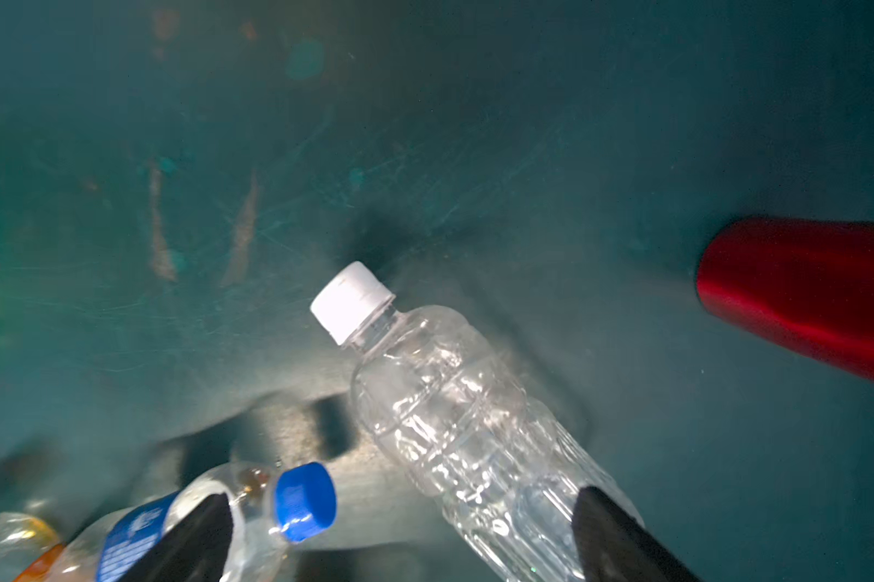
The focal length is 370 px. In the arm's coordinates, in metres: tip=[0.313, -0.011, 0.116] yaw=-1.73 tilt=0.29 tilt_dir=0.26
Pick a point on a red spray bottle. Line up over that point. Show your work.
Red spray bottle: at (819, 295)
Spot straight below the gripper: (410, 360)
Gap right in the picture ≈ 0.138 m
Gap up in the picture ≈ 0.044 m
Picture right, in the arm's axes = (cos(yaw), sin(yaw)) = (cos(-1.73), sin(-1.73)) = (-0.159, -0.987)
Picture up, in the arm's axes = (-sin(yaw), cos(yaw)) = (0.987, -0.159)
Move = gap right · picture right + gap up · picture up = 0.138 · (-0.159, -0.987) + 0.044 · (0.987, -0.159) = (0.021, -0.143) m
Goal = tip + move = (0.313, -0.011) + (0.021, -0.143) = (0.334, -0.154) m
Length of the move = √(0.021² + (-0.143)²) = 0.145 m
Already lined up (within 0.02 m)? 0.145 ≥ 0.02, so no
